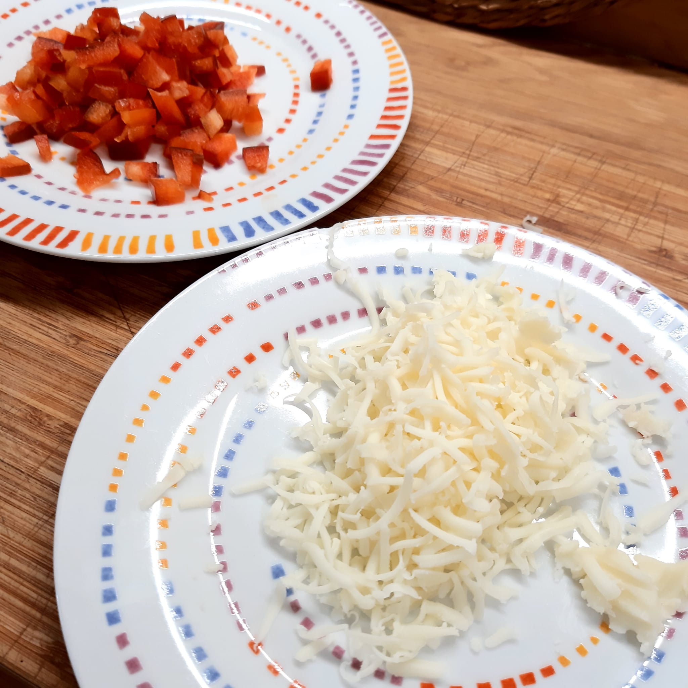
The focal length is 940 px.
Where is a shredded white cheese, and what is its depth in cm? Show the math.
Position in the image: (435, 464)
Endpoints: (308, 654), (520, 296)
Size in the image = √((520 - 308)² + (654 - 296)²) = 416 px
True size ≈ 12.5 cm
Depth = focal length × true size / size in the image = 940 × 12.5 / 416 = 28.2 cm
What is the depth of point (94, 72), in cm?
38.9
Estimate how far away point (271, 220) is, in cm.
34.9
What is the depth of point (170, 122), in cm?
39.8
